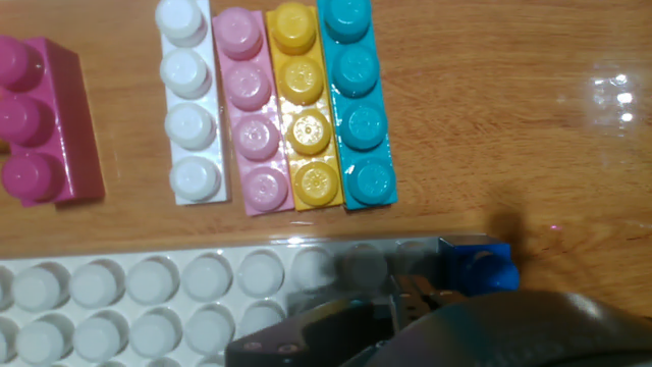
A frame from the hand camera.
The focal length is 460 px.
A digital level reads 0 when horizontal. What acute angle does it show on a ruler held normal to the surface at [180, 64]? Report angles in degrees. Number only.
87
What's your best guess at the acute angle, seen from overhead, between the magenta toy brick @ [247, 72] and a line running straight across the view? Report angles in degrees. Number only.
80
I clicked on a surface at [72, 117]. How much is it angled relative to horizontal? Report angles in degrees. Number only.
88
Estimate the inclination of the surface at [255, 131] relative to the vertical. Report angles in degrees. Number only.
85
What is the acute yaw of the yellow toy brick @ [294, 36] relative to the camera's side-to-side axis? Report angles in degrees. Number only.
82
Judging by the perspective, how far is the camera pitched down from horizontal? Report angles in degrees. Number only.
88
